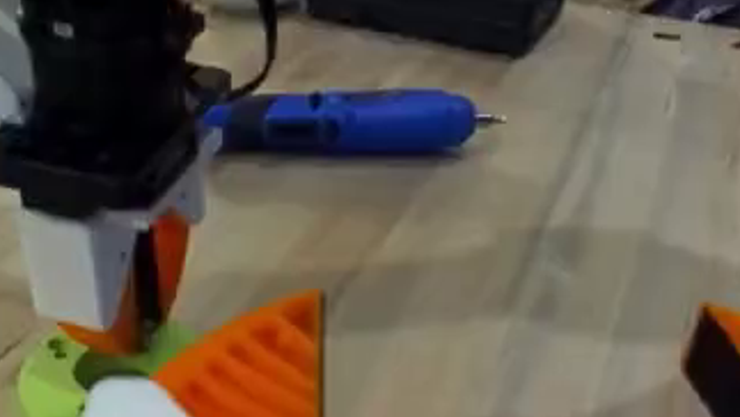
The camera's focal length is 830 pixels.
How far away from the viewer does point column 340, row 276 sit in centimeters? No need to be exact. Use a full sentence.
Along the camera's viewing axis, point column 340, row 276 is 49 centimetres out.

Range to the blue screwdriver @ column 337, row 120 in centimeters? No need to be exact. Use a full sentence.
The z-distance from the camera to the blue screwdriver @ column 337, row 120 is 60 centimetres.

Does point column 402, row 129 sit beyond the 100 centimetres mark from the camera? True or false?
False.

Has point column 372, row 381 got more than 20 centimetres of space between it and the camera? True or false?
True.

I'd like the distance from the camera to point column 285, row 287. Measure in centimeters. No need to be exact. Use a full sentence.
Relative to the camera, point column 285, row 287 sits at a depth of 48 centimetres.

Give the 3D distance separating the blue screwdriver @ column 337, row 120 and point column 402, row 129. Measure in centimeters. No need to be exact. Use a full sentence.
As the crow flies, the blue screwdriver @ column 337, row 120 to point column 402, row 129 is 5 centimetres.

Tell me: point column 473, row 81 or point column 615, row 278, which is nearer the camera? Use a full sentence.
Between point column 473, row 81 and point column 615, row 278, the one that comes first in depth is point column 615, row 278.

